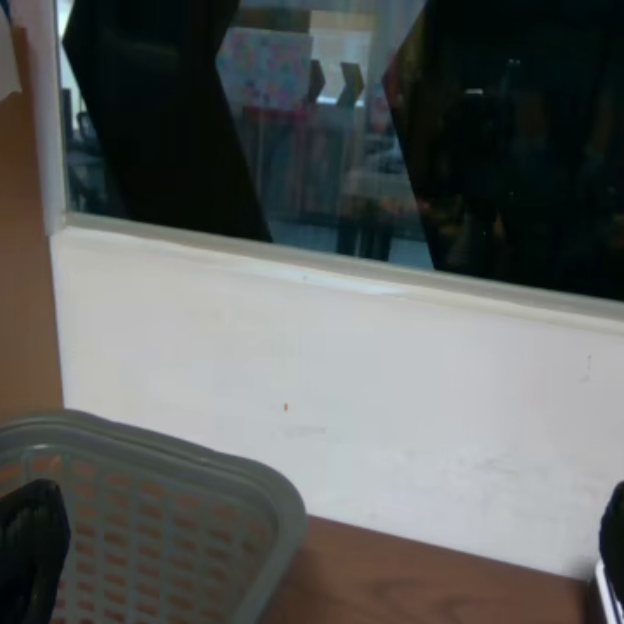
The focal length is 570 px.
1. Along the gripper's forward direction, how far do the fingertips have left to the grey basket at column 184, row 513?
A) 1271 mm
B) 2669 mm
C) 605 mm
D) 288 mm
D
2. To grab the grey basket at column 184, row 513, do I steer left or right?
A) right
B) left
B
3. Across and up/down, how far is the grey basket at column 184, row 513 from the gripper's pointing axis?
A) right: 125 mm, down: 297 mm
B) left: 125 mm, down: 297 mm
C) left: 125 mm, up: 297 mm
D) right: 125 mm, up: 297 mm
B
